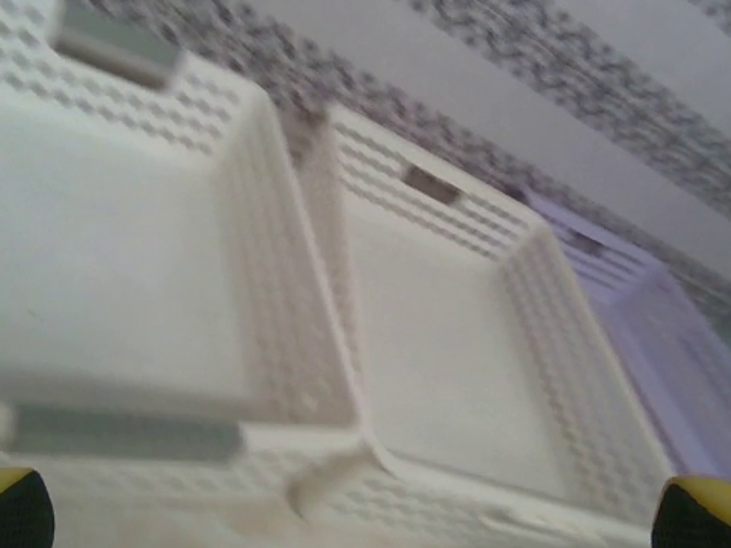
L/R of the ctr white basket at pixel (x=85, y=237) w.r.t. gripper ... left
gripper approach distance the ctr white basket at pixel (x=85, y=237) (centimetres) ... 27
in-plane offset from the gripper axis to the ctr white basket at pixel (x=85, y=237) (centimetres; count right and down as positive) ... [-16, 6]
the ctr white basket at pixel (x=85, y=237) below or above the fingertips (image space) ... above
